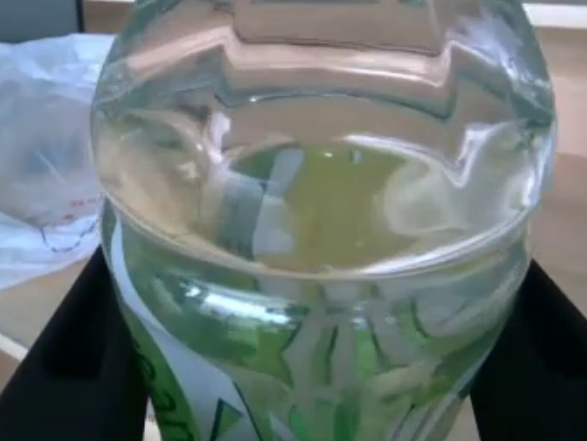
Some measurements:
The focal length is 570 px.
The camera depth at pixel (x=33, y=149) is 665 mm.
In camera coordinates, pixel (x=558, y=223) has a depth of 525 mm.
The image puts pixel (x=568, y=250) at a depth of 491 mm.
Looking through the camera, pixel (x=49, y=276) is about 495 mm away.
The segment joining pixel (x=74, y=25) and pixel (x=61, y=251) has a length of 436 mm.
